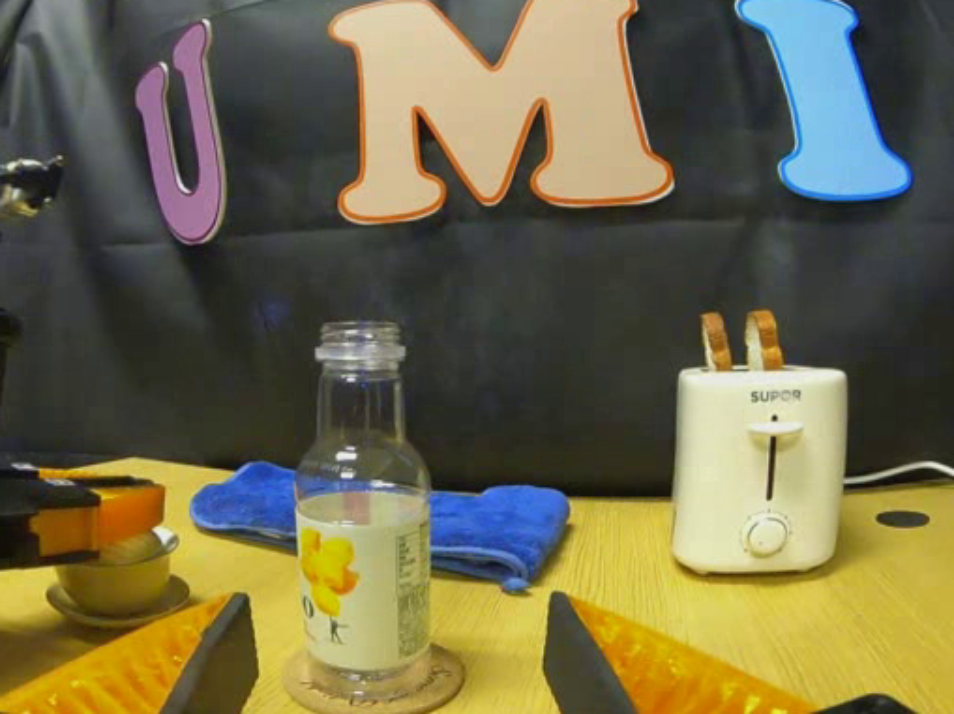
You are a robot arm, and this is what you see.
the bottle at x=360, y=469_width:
6cm
